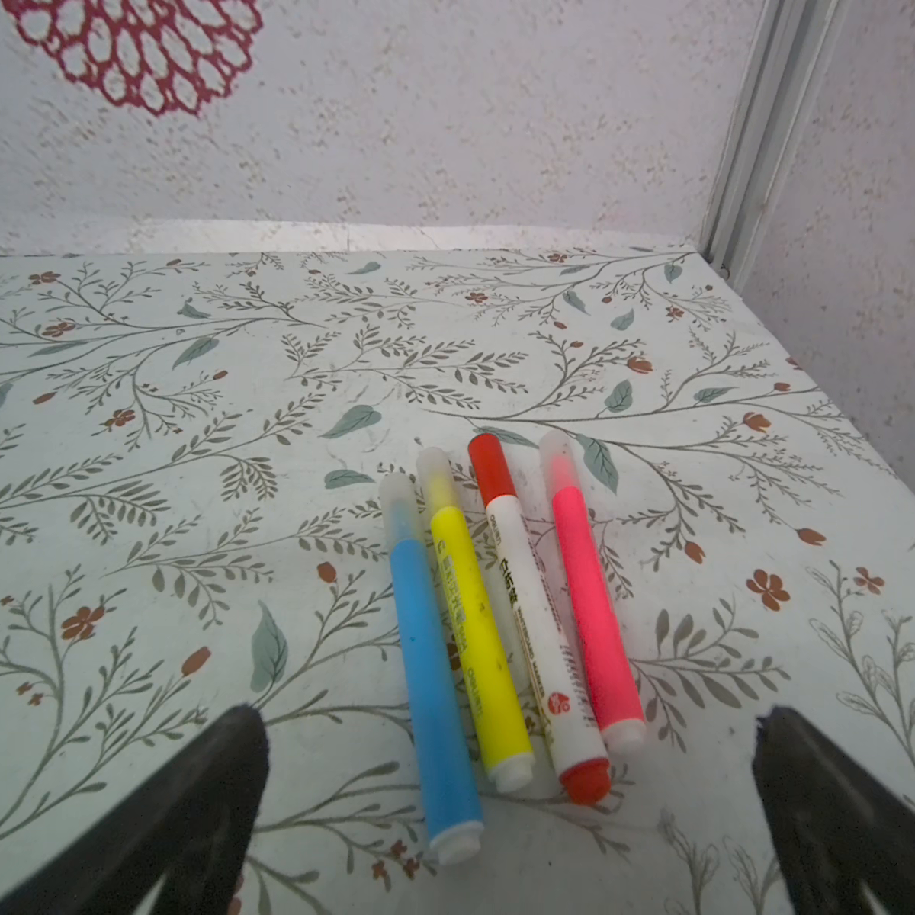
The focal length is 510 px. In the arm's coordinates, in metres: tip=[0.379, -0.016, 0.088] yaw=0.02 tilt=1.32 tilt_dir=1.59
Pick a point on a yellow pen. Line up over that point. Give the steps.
Yellow pen: at (506, 751)
Going straight down, the gripper lands at: (501, 854)
Error right in the image ≈ 0.000 m
Error up in the image ≈ 0.020 m
Image right, in the arm's axes = (cos(yaw), sin(yaw)) = (cos(0.02), sin(0.02)) = (1.000, 0.020)
Image up, in the arm's axes = (-sin(yaw), cos(yaw)) = (-0.020, 1.000)
Move = error right × image right + error up × image up = 0.000 × (1.000, 0.020) + 0.020 × (-0.020, 1.000) = (0.000, 0.020) m
New position = tip + move = (0.379, -0.016) + (0.000, 0.020) = (0.379, 0.004) m
Length of the move = √(0.000² + 0.020²) = 0.02000 m
Lined up to begin with (within 0.02 m)? 0.02000 ≥ 0.02, so no
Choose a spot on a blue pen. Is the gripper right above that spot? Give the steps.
Blue pen: at (445, 770)
Going straight down, the gripper lands at: (501, 854)
Error right in the image ≈ -0.017 m
Error up in the image ≈ 0.015 m
Image right, in the arm's axes = (cos(yaw), sin(yaw)) = (cos(0.02), sin(0.02)) = (1.000, 0.020)
Image up, in the arm's axes = (-sin(yaw), cos(yaw)) = (-0.020, 1.000)
Move = error right × image right + error up × image up = -0.017 × (1.000, 0.020) + 0.015 × (-0.020, 1.000) = (-0.017, 0.015) m
New position = tip + move = (0.379, -0.016) + (-0.017, 0.015) = (0.362, -0.001) m
Length of the move = √((-0.017)² + 0.015²) = 0.023 m
Lined up (within 0.02 m)? 0.023 ≥ 0.02, so no
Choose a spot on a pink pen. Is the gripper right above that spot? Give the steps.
Pink pen: at (608, 669)
Going straight down, the gripper lands at: (501, 854)
Error right in the image ≈ 0.035 m
Error up in the image ≈ 0.044 m
Image right, in the arm's axes = (cos(yaw), sin(yaw)) = (cos(0.02), sin(0.02)) = (1.000, 0.020)
Image up, in the arm's axes = (-sin(yaw), cos(yaw)) = (-0.020, 1.000)
Move = error right × image right + error up × image up = 0.035 × (1.000, 0.020) + 0.044 × (-0.020, 1.000) = (0.034, 0.045) m
New position = tip + move = (0.379, -0.016) + (0.034, 0.045) = (0.413, 0.029) m
Length of the move = √(0.034² + 0.045²) = 0.056 m
Lined up (within 0.02 m)? 0.056 ≥ 0.02, so no
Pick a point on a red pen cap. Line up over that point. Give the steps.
Red pen cap: at (486, 449)
Going straight down, the gripper lands at: (501, 854)
Error right in the image ≈ -0.009 m
Error up in the image ≈ 0.140 m
Image right, in the arm's axes = (cos(yaw), sin(yaw)) = (cos(0.02), sin(0.02)) = (1.000, 0.020)
Image up, in the arm's axes = (-sin(yaw), cos(yaw)) = (-0.020, 1.000)
Move = error right × image right + error up × image up = -0.009 × (1.000, 0.020) + 0.140 × (-0.020, 1.000) = (-0.012, 0.140) m
New position = tip + move = (0.379, -0.016) + (-0.012, 0.140) = (0.367, 0.124) m
Length of the move = √((-0.012)² + 0.140²) = 0.141 m
Lined up to begin with (within 0.02 m)? 0.141 ≥ 0.02, so no
